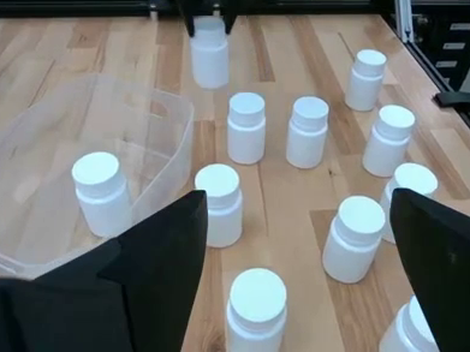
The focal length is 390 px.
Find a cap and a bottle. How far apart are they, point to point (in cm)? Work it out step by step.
Cap: pixel (394, 123), depth ≈ 38.0 cm
Bottle: pixel (352, 243), depth ≈ 29.2 cm
Gap across the image ≈ 11.2 cm
Depth gap = 38.0 - 29.2 = 8.8 cm
Straight-line distance = sqrt(gap across the image^2 + depth gap^2) = sqrt(11.2^2 + 8.8^2) = 14.2 cm
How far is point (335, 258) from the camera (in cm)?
31.2
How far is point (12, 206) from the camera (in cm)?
36.7
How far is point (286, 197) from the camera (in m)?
0.39
